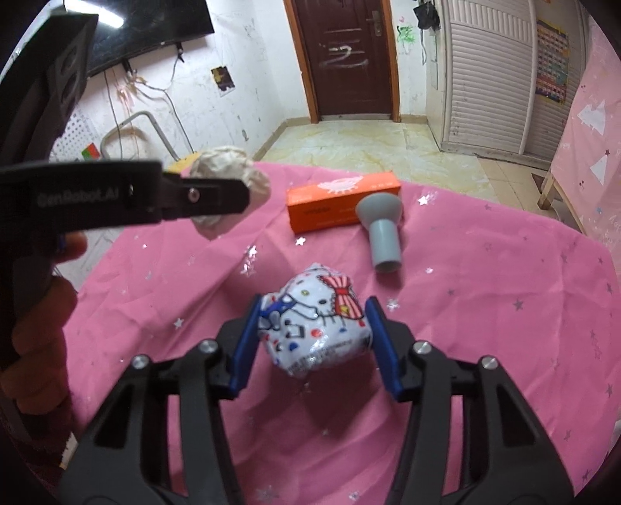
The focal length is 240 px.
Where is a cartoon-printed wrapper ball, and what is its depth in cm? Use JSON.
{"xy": [316, 319], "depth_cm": 9.5}
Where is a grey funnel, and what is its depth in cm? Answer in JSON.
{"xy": [382, 229], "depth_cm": 15.2}
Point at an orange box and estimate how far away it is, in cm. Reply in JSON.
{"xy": [338, 202], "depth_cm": 17.8}
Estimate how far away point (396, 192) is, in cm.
17.5
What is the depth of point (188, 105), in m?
1.060
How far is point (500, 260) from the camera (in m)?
0.138
